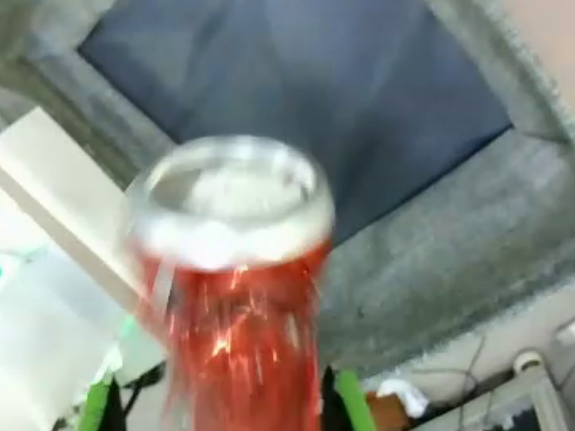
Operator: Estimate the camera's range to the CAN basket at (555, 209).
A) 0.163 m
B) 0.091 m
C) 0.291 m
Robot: C)
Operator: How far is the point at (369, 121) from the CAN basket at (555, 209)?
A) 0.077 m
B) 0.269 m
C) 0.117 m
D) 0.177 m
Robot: C)
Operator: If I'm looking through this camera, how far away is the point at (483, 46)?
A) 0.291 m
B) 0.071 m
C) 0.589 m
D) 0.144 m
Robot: A)
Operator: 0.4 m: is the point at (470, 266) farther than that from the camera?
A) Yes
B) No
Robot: B)
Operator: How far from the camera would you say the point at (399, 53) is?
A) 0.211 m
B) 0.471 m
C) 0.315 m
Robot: C)
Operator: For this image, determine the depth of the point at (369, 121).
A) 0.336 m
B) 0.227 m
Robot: A)
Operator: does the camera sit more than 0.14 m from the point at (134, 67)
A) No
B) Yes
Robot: B)
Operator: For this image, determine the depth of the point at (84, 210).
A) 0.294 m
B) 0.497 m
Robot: A)
